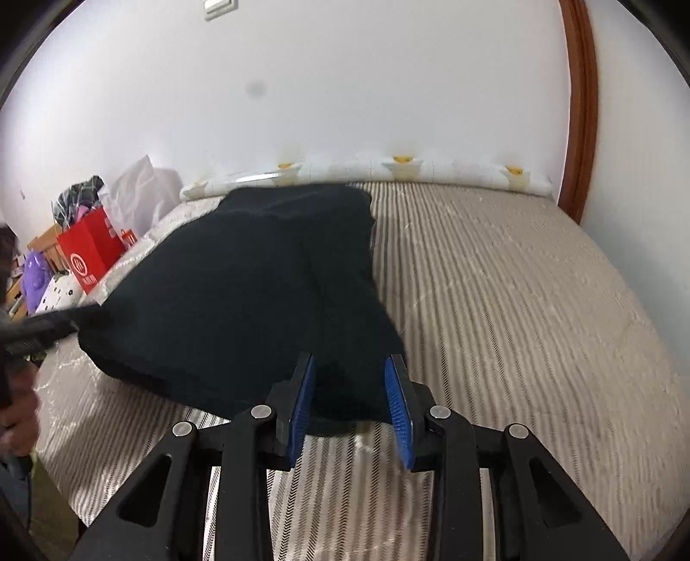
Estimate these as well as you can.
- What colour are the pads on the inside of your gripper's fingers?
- The pads are blue.
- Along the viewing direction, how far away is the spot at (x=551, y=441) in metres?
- ~0.123 metres
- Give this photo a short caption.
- Black cloth on a striped bed
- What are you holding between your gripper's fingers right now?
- Nothing, the jaws are open
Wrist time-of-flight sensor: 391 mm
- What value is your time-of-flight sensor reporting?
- 391 mm
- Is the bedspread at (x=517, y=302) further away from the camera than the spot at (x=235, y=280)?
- Yes
